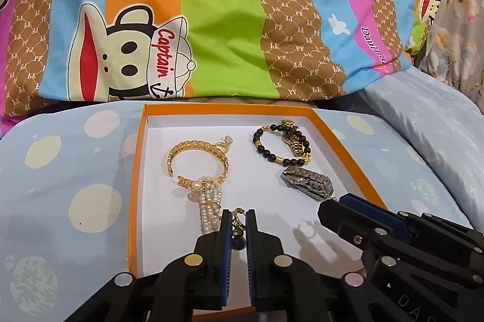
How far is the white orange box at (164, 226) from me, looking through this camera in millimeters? 166
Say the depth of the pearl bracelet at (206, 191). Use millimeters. 189
